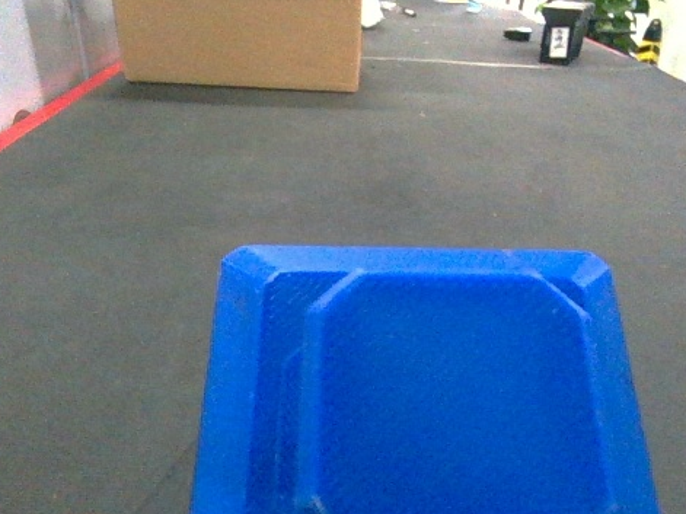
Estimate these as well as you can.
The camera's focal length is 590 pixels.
Input: From the camera, how far is point (x=495, y=169), in cm? Reply in plain English.
Output: Maybe 83.1 cm.
Input: does the camera sit more than 30 cm from point (x=621, y=214)
(yes/no)
Output: yes
Input: How far away does point (x=529, y=388) sit from the point where this was shot, in cm? Reply in plain English.
Output: Somewhere near 6.4 cm.
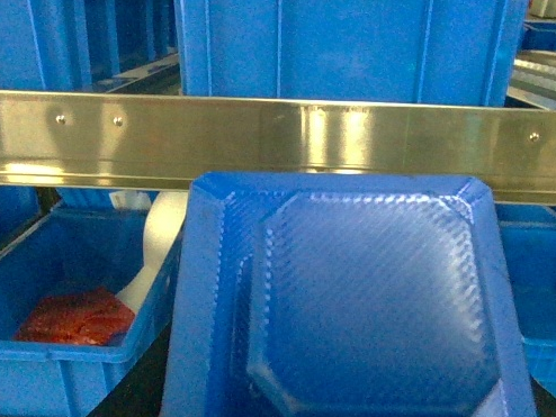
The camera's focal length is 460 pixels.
Input: From the camera, how far is point (x=482, y=33), in cm? Reply in plain English.
Output: Maybe 40.8 cm.
Input: does the camera sit more than 30 cm from point (x=498, y=53)
(yes/no)
Output: yes
Input: How far away does point (x=32, y=243) sit from the point where this was shot, in cm? Reply in plain English.
Output: Somewhere near 100.5 cm.
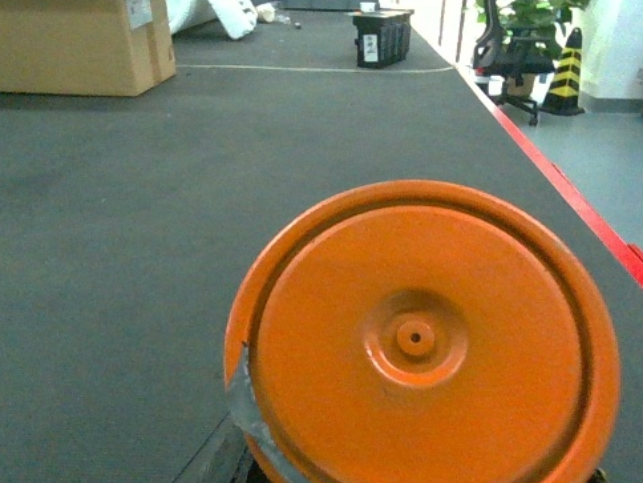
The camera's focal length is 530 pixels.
Input: From the camera, how far is point (x=448, y=386), in cm? Reply in plain English.
Output: Maybe 6.6 cm.
Input: does the camera sit more than 300 cm from point (x=189, y=124)
(yes/no)
Output: no
Input: How far away does point (x=326, y=297) sit from the point where this was shot, in cm? Reply in plain English.
Output: Somewhere near 6.8 cm.
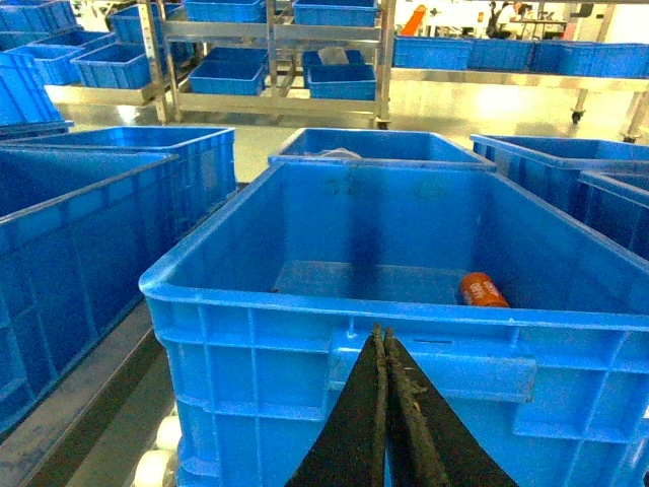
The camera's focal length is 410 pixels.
Input: From the camera, how far is point (x=489, y=169), in cm? Reply in plain English.
Output: Maybe 58.6 cm.
Input: does the camera sit more than 20 cm from point (x=464, y=182)
(yes/no)
Output: yes
Input: How far away does point (x=333, y=278) sit from the point where this was shot, in cm? Reply in plain English.
Output: Somewhere near 58.8 cm.
